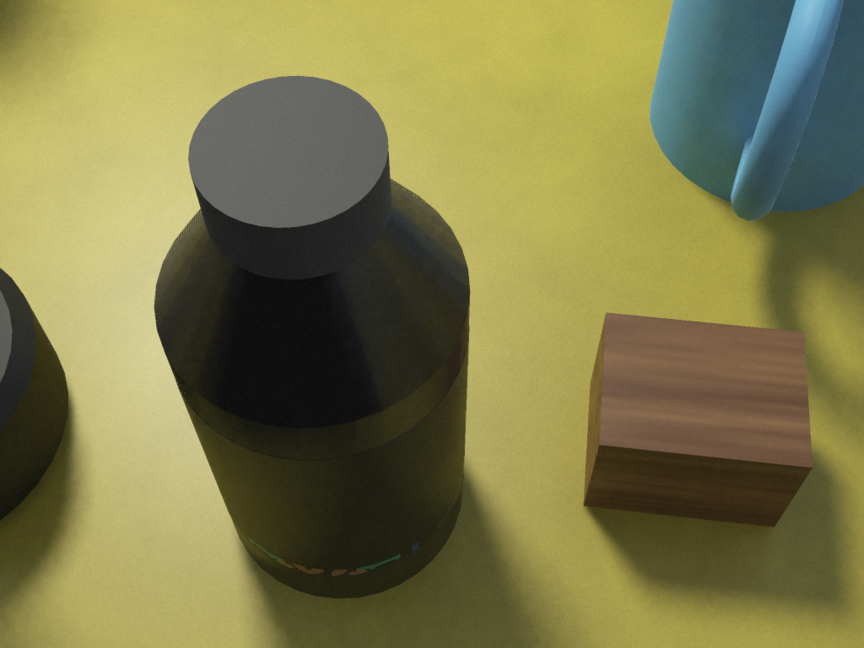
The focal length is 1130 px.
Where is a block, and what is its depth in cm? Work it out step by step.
Location: (697, 420)
Endpoints: (692, 517), (711, 323)
Size in the image = sqrt((711 - 692)^2 + (517 - 323)^2) = 195 px
True size: about 4.6 cm
Depth = focal length * true size / size in the image = 1130 * 4.6 / 195 = 26.7 cm
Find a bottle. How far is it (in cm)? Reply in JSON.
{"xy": [319, 339], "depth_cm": 17.9}
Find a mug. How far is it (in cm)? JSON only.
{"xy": [732, 89], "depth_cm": 28.7}
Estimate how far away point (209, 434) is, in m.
0.204
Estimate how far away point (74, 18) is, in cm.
36.0
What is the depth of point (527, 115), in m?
0.336
